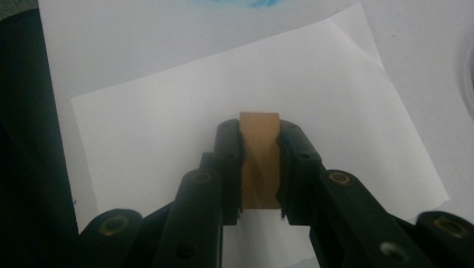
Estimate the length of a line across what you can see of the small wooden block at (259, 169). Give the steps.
Physical size: about 3.6 cm
Endpoints: (259, 113), (259, 208)
Size in the image = 208 - 113 = 95 px
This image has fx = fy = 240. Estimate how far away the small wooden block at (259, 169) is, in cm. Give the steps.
Depth = focal length * physical size / size in the image = 240 * 3.6 / 95 = 9.1 cm
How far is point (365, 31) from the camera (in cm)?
12.5
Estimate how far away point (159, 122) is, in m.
0.11
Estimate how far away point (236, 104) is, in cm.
11.5
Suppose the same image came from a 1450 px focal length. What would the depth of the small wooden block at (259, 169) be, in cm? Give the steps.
Depth = focal length * physical size / size in the image = 1450 * 3.6 / 95 = 54.9 cm
